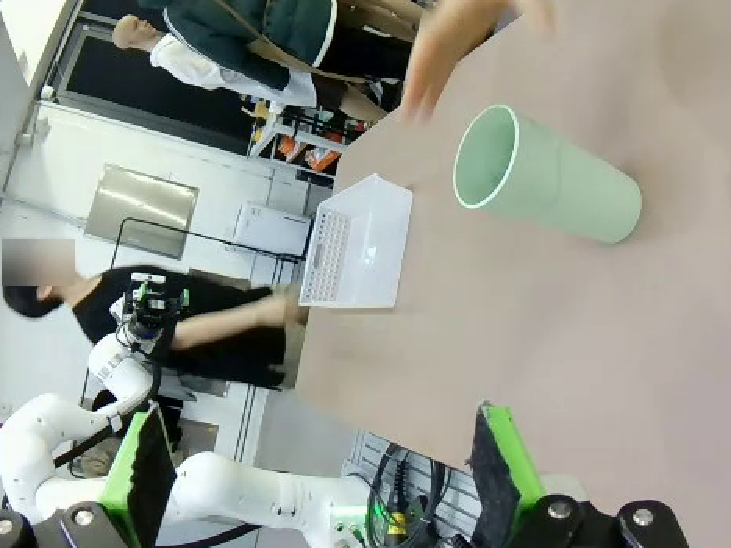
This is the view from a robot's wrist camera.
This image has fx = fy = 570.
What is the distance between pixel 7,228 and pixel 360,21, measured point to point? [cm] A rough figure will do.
304 centimetres

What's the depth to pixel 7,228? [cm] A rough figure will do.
364 centimetres

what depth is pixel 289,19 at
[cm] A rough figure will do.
198 centimetres

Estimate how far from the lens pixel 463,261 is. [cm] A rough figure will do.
73 centimetres

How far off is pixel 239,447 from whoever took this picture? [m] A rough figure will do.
4.19 metres

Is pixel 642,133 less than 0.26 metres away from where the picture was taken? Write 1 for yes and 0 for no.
0

